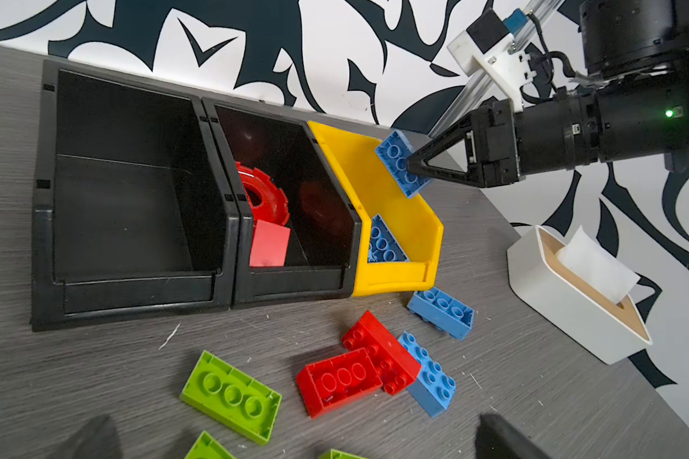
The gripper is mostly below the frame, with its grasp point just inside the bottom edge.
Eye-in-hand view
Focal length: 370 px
Is the gripper to the left of the blue brick at [396, 158] in the image? True or false? -> true
Estimate the camera's range to the blue brick at [396, 158]. -> 15.6 in
